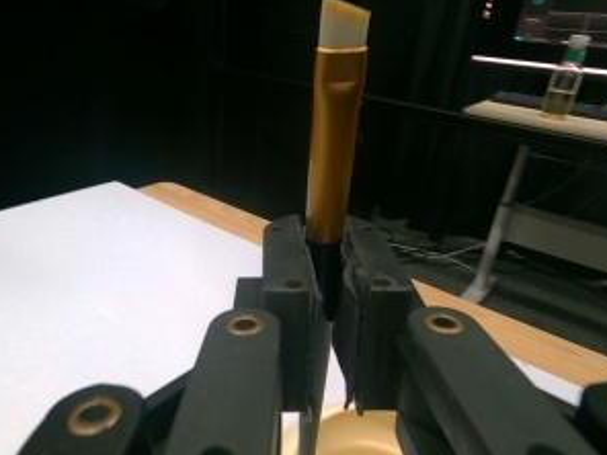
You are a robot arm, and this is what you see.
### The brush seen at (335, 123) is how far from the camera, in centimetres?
8.4 cm.

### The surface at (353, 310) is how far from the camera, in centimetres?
8.2 cm.

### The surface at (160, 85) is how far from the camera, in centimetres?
138.5 cm.

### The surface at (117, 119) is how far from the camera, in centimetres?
130.3 cm.

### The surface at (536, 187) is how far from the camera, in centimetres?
170.5 cm.

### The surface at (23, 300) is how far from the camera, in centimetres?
40.0 cm.

